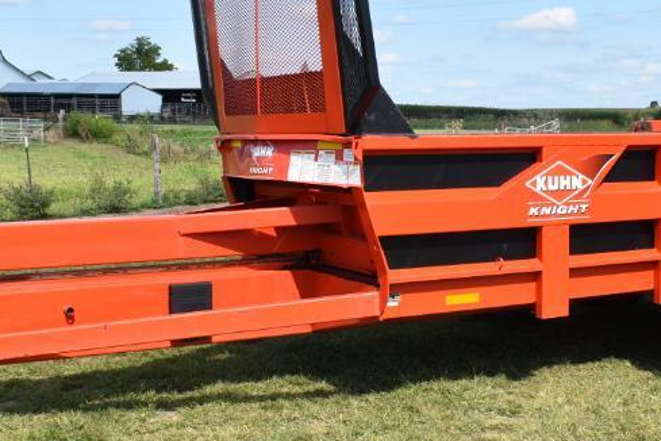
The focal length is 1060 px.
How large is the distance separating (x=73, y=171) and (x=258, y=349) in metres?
17.1

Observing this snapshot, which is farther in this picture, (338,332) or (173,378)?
(338,332)

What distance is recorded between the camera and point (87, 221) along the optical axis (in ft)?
17.8

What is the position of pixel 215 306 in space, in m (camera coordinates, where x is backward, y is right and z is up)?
(-5.64, -0.61, -0.45)

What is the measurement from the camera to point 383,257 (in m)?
5.34

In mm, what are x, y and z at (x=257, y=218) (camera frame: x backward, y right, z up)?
(-5794, -398, 12)

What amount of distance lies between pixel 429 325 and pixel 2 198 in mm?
8654

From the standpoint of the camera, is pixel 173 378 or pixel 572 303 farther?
pixel 572 303

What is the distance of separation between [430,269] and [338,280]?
2.02 ft

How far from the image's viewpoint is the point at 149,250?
5565 mm

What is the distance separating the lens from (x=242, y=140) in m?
6.38

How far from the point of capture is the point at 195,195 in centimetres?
1595

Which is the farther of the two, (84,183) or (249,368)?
(84,183)

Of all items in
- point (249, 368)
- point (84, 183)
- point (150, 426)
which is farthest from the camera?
point (84, 183)

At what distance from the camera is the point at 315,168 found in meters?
5.59

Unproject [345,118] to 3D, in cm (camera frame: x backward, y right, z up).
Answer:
(-538, 8, 52)

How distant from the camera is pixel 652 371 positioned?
20.6 feet

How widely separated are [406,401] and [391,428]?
46 centimetres

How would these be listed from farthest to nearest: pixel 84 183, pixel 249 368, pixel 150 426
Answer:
1. pixel 84 183
2. pixel 249 368
3. pixel 150 426

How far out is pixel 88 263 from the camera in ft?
17.8

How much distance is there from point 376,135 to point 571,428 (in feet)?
5.70

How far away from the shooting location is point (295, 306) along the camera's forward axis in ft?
17.7

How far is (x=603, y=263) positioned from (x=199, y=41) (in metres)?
2.92
